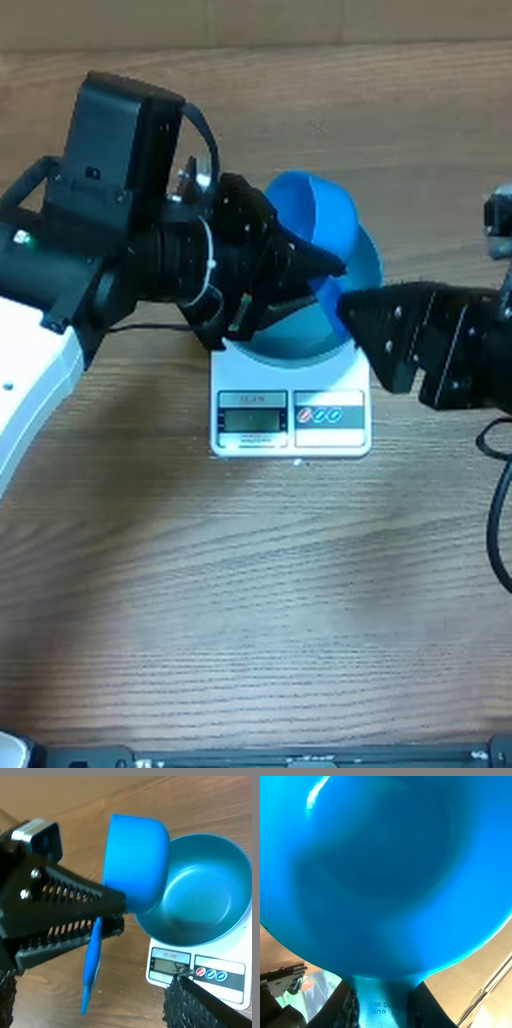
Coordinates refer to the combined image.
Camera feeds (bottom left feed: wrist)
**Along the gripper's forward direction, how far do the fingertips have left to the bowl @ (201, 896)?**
About 265 millimetres, forward only.

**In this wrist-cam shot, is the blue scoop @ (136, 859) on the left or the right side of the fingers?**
From what I can see, right.

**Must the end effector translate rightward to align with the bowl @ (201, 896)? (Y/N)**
Y

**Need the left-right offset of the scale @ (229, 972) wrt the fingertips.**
Looks like 191 millimetres to the right.

